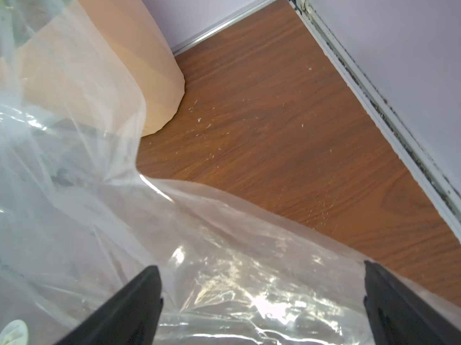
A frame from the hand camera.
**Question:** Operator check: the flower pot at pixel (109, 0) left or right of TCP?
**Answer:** Left

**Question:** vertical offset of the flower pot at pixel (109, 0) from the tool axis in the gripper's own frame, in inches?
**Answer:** 4.9 in up

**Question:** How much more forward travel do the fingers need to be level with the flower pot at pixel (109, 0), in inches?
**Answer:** 8.2 in

